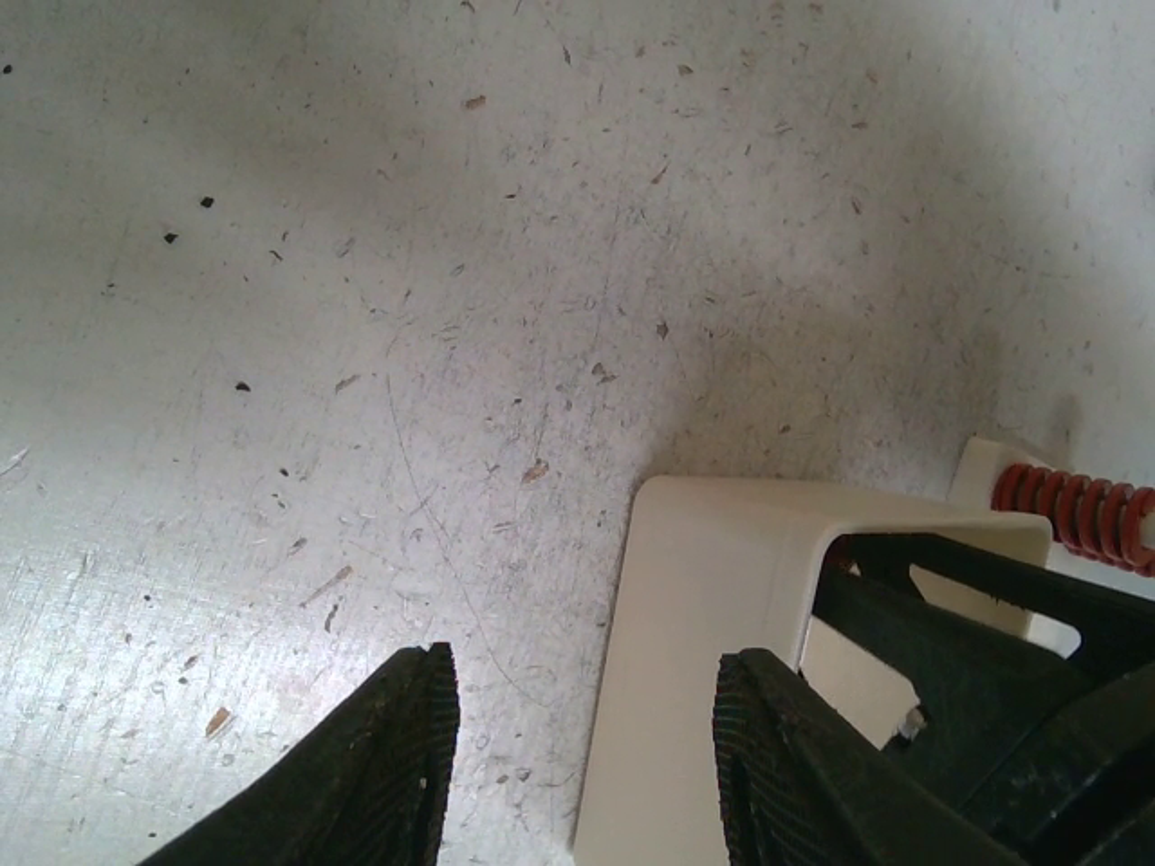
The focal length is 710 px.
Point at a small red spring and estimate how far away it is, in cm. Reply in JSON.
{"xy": [1096, 515], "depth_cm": 26.7}
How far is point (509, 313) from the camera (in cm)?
17.6
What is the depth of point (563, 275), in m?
0.182
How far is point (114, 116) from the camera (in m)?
0.126
